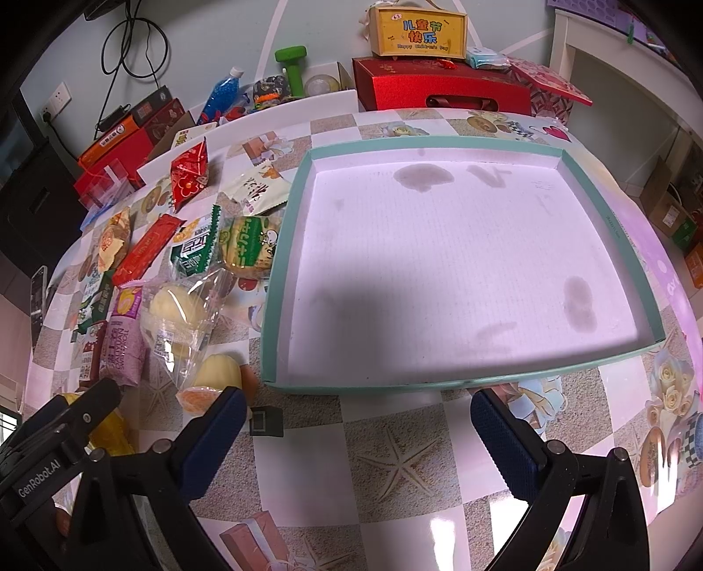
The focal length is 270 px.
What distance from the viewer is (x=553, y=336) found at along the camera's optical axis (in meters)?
0.15

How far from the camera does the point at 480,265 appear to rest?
0.599 ft

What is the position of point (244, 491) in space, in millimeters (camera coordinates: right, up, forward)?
(-73, -119, 137)

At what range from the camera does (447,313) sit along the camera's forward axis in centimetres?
17.1

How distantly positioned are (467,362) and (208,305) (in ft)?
0.56

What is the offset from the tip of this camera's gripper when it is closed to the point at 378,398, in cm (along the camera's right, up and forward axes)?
(1.2, -1.7, 2.9)

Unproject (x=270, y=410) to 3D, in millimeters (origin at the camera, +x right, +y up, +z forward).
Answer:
(-56, -66, 161)

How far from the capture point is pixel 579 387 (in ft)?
0.43

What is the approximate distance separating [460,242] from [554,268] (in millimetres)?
82

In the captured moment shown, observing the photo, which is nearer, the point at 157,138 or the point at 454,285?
the point at 454,285

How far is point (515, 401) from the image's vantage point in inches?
5.53

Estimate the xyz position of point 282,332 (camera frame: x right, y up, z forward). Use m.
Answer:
(-0.049, -0.015, 0.174)

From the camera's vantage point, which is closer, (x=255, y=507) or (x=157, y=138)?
(x=255, y=507)

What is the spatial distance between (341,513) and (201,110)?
0.83 metres

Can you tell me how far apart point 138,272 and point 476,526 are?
0.38 meters

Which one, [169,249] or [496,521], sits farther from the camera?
[169,249]

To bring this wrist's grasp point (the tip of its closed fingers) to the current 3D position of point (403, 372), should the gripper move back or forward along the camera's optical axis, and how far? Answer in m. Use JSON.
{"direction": "forward", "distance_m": 0.031}

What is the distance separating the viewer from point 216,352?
183 mm

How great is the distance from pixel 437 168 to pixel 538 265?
5.46 inches

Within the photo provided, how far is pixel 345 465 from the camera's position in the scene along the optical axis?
0.464 feet

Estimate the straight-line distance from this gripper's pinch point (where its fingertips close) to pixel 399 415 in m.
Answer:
0.04

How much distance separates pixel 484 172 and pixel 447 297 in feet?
0.52

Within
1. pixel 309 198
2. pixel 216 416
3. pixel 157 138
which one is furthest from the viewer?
pixel 157 138

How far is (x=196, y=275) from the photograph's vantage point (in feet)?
0.53

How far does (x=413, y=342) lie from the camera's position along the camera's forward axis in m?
0.17

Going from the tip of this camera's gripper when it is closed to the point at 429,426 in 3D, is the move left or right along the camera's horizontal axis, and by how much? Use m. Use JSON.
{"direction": "right", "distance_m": 0.042}

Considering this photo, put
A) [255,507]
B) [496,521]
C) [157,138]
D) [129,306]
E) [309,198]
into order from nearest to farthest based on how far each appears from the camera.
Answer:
[496,521] < [255,507] < [129,306] < [309,198] < [157,138]
